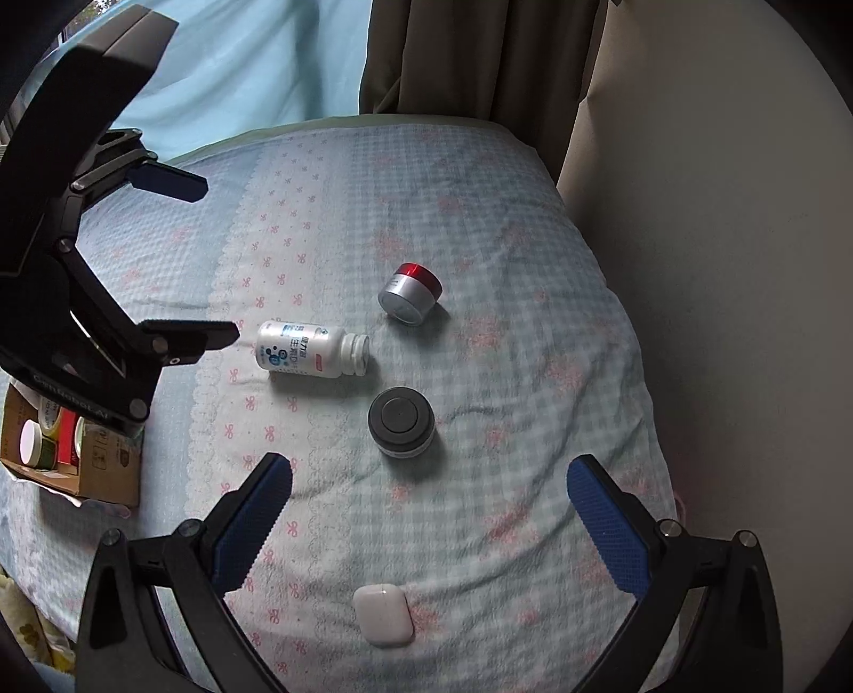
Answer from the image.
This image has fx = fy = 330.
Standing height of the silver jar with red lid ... 4.6cm
